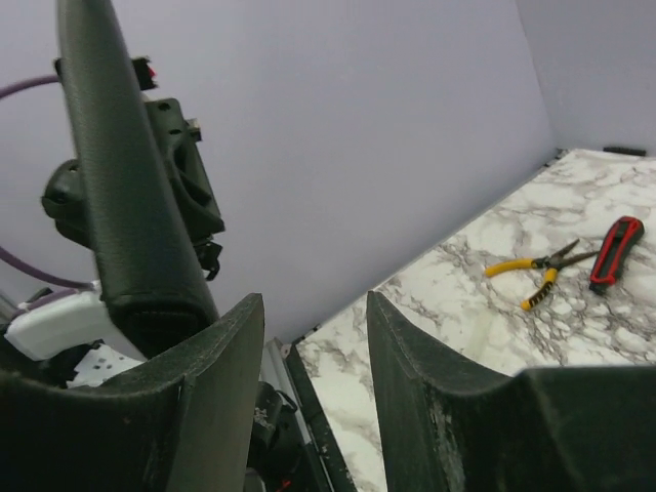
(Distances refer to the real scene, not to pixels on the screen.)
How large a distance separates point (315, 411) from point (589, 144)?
744 millimetres

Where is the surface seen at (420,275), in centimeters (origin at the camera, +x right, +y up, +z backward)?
(16.9, -5.1, -75.8)

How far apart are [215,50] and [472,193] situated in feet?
1.86

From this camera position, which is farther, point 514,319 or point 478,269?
point 478,269

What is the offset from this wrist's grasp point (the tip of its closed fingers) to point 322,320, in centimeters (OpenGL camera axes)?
(-1.1, -13.1, -69.3)

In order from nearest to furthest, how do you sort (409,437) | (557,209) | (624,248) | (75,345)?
1. (409,437)
2. (75,345)
3. (624,248)
4. (557,209)

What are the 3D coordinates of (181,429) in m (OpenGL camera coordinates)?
(-0.024, -0.029, -0.064)

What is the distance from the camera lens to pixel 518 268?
64.1 cm

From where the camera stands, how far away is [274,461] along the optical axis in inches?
20.35

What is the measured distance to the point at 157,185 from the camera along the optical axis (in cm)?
12.0

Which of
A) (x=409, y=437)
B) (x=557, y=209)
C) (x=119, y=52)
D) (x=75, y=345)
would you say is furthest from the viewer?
(x=557, y=209)

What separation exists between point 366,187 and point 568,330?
41.9cm

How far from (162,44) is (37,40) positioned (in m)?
0.16

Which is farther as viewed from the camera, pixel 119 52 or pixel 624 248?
pixel 624 248

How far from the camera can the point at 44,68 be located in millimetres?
565

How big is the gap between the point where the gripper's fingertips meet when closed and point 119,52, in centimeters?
12.5

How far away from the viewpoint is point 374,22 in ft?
2.25

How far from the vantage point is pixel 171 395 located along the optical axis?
0.06 metres

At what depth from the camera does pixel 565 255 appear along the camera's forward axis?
0.61 metres

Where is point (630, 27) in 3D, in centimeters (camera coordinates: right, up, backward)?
(46.1, 33.9, -61.2)

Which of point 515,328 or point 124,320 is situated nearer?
point 124,320

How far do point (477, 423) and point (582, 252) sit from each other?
66.7cm

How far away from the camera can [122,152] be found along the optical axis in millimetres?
121

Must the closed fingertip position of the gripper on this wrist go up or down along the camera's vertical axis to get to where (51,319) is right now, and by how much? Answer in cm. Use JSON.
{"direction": "down", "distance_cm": 5.7}

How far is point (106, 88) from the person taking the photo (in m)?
0.14

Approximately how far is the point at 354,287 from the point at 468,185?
325mm

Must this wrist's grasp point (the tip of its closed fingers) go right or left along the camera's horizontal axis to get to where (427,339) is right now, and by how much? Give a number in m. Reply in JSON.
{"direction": "right", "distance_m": 0.029}
